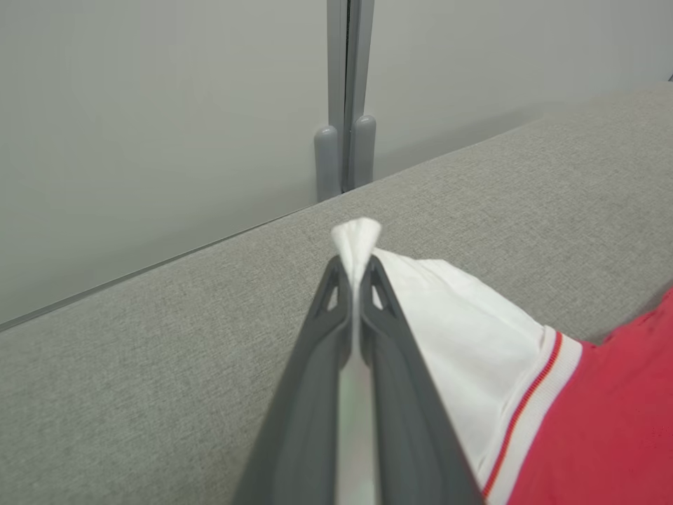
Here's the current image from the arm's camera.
Prompt: Find the depth of pixel [160, 169]. In meters, please.
Response: 0.446

Prompt: Find the depth of pixel [232, 38]. In meters, please.
Response: 0.365

Prompt: Find the depth of pixel [15, 426]. In meters, please.
Response: 0.181

Prompt: Find the depth of pixel [29, 463]. In meters, please.
Response: 0.169

Prompt: Find the depth of pixel [453, 221]. In meters, please.
Response: 0.249

Prompt: Find the depth of pixel [517, 226]. In meters, please.
Response: 0.242

Prompt: Determine the distance from pixel [517, 226] to pixel [15, 426]. In meters, please.
Response: 0.323

